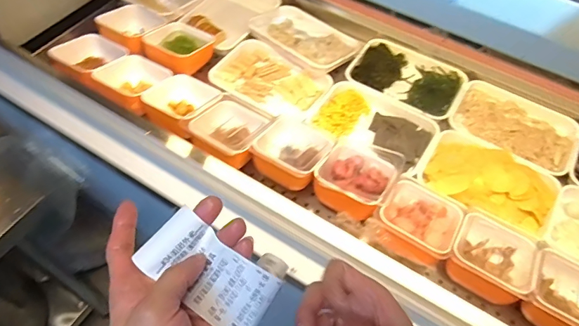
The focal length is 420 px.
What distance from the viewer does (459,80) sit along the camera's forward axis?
1.169 metres

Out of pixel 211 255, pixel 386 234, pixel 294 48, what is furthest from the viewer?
pixel 294 48

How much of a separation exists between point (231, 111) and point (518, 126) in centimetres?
73.4

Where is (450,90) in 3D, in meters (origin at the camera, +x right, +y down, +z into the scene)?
(0.417, -0.189, 1.099)

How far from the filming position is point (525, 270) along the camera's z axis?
838mm

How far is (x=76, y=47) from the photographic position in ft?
3.783

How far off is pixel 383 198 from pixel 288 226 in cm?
22.9

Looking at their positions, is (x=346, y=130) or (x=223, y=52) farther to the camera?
(x=223, y=52)

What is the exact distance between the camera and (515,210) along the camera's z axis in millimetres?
927

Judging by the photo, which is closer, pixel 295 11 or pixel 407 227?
pixel 407 227

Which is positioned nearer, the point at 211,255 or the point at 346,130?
the point at 211,255

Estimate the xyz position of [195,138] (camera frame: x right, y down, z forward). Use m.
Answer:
(-0.208, -0.054, 0.936)

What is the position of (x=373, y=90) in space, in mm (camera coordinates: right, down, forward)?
(223, -191, 1123)

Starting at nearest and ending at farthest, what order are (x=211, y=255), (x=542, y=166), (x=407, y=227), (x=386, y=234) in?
(x=211, y=255), (x=386, y=234), (x=407, y=227), (x=542, y=166)

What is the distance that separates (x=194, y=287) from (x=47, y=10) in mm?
1172

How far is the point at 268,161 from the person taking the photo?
0.899m

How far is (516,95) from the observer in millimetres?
1121

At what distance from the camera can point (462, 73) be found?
116.1 centimetres

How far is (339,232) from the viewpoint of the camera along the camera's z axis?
2.397 ft

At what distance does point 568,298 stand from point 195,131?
0.826 metres

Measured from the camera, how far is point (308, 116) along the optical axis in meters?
1.070

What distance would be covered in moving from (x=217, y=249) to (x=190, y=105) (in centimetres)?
78.2

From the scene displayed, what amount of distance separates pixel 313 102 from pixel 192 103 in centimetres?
31.2
